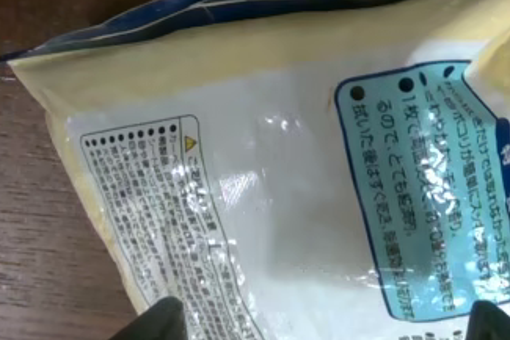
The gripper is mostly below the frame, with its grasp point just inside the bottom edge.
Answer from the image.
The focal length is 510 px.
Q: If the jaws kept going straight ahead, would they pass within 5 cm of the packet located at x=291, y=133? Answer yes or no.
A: Yes
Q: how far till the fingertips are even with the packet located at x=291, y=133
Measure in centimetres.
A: About 2.7 cm
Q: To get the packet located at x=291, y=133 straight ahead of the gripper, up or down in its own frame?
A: Up
